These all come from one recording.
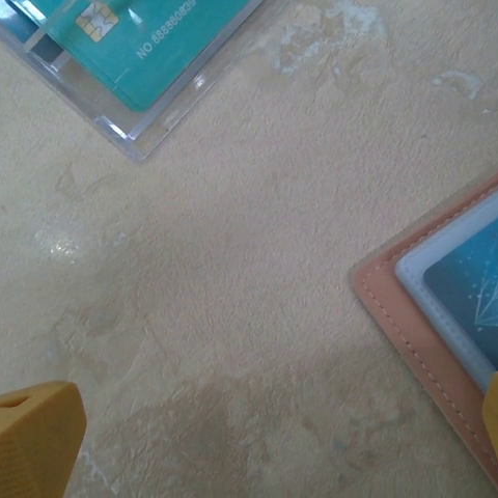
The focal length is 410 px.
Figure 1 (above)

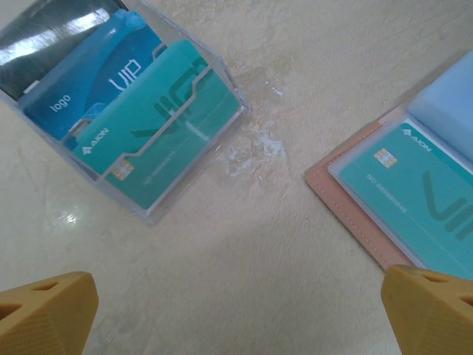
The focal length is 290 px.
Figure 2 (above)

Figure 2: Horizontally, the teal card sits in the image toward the right.
